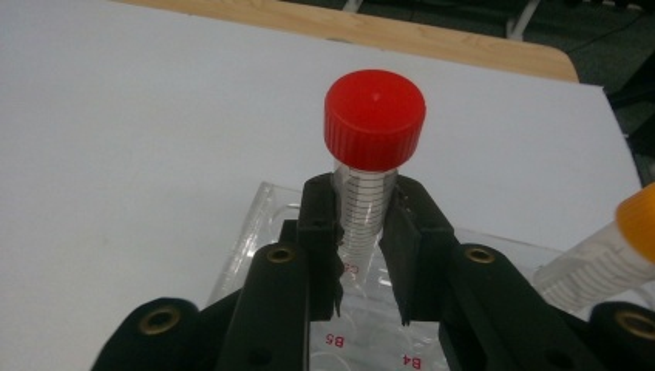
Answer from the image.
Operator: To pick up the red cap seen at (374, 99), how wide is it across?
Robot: 1.6 centimeters
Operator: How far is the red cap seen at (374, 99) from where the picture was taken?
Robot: 5.6 centimeters
